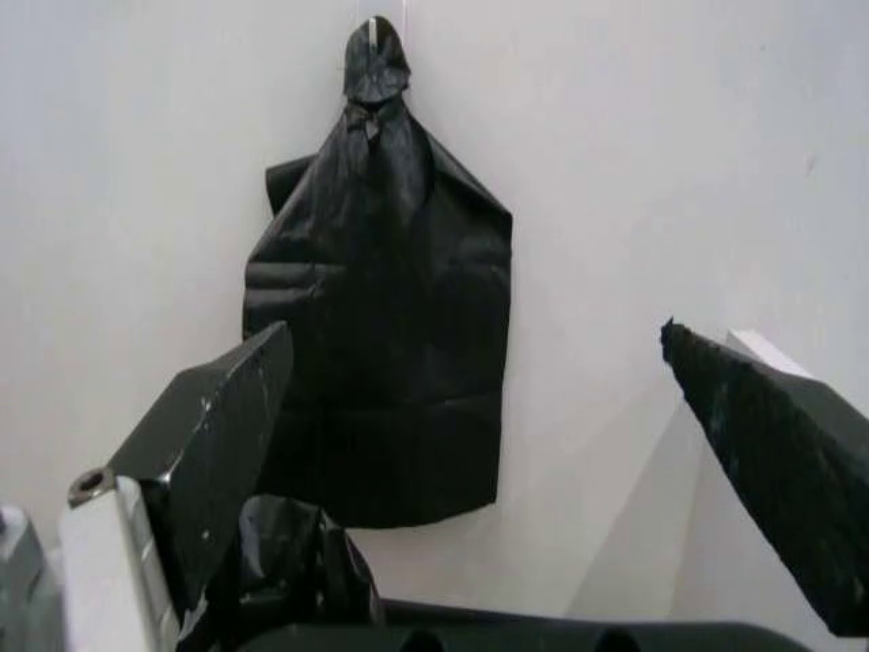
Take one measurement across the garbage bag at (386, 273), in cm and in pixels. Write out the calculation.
True size: about 29.4 cm
Endpoints: (247, 264), (509, 282)
Apparent size = sqrt((509 - 247)^2 + (282 - 264)^2) = 263 px
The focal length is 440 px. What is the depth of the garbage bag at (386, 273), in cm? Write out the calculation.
Depth = focal length * true size / apparent size = 440 * 29.4 / 263 = 49.2 cm
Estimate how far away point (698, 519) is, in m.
0.553
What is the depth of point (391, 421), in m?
0.510
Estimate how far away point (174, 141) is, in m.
0.509
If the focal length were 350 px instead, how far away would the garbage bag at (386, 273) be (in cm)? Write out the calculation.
Depth = focal length * true size / apparent size = 350 * 29.4 / 263 = 39.1 cm
